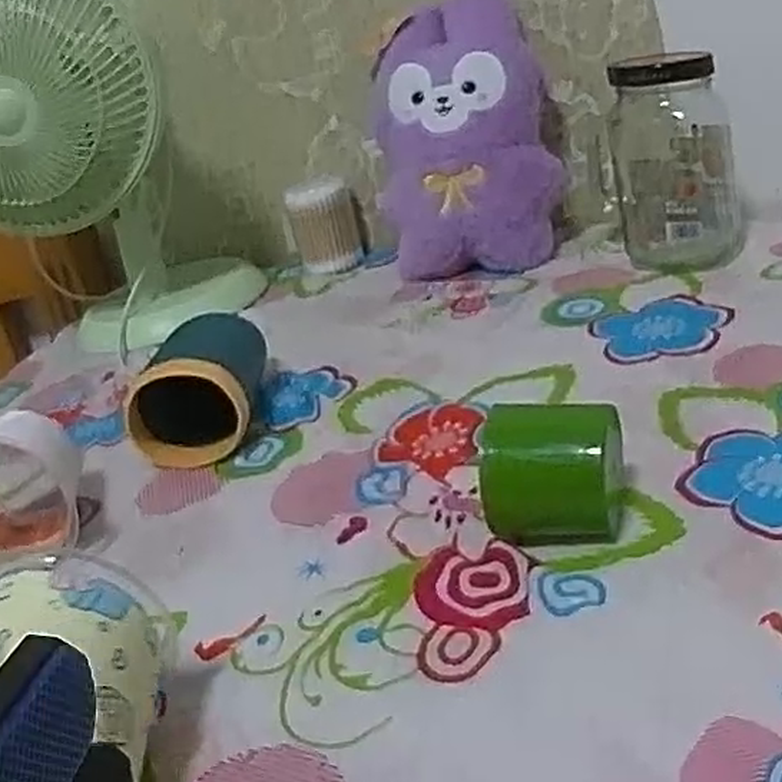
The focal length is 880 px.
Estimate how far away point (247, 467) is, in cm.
44.5
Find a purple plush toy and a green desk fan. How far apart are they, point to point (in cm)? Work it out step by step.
Purple plush toy: at (476, 186), depth ≈ 62.4 cm
Green desk fan: at (30, 76), depth ≈ 54.7 cm
Offset in the image plane ≈ 32.7 cm
Depth offset = 62.4 - 54.7 = 7.7 cm
Total distance = sqrt(offset in the image plane^2 + depth offset^2) = sqrt(32.7^2 + 7.7^2) = 33.6 cm
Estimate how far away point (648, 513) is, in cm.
34.1
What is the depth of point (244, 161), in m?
0.77
